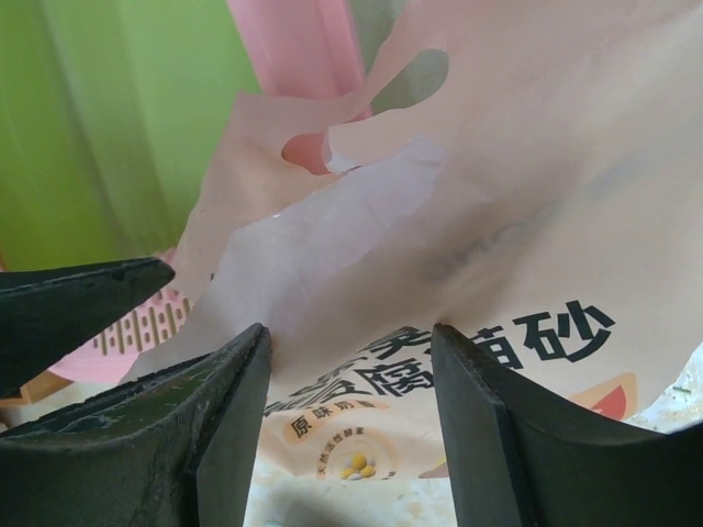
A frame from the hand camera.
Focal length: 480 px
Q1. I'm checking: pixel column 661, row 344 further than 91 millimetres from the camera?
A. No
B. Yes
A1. B. Yes

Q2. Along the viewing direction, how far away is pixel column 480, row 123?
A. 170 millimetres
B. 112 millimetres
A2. B. 112 millimetres

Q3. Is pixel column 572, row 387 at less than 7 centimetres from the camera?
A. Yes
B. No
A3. B. No

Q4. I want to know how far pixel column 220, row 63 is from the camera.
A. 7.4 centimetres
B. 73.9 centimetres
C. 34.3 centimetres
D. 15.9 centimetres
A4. C. 34.3 centimetres

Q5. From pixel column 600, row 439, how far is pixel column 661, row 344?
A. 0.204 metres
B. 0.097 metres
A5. B. 0.097 metres

